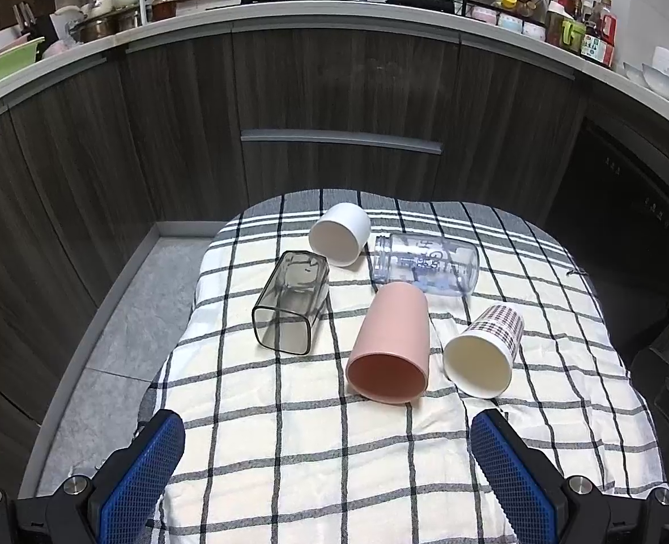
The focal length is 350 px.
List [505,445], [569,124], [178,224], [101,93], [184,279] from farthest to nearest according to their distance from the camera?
[178,224] > [184,279] > [569,124] > [101,93] > [505,445]

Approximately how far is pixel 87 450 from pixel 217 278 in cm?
70.7

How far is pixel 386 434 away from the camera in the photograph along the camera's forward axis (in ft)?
0.95

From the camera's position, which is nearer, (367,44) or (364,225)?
(364,225)

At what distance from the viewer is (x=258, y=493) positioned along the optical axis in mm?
242

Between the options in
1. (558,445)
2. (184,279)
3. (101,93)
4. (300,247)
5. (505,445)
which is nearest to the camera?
(505,445)

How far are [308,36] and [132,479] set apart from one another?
0.98 m

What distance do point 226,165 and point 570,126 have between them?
1090 mm

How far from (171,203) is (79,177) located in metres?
0.43

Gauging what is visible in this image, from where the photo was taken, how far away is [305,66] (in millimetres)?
828

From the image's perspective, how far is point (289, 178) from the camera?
1.08 meters

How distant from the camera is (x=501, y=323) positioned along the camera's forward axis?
317 millimetres

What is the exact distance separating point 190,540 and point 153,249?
1.23 metres

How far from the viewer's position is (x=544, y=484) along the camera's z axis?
6.1 cm

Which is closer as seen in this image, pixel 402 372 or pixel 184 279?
pixel 402 372

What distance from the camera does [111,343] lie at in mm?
913

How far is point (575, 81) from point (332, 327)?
1007mm

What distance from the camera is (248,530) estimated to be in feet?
0.71

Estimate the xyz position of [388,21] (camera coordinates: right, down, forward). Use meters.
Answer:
(0.141, -0.653, 0.720)

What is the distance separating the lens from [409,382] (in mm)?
308

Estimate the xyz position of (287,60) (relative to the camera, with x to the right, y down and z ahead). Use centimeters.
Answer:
(-12.2, -58.1, 81.6)

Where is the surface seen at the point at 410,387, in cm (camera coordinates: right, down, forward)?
(7.2, 10.6, 30.6)
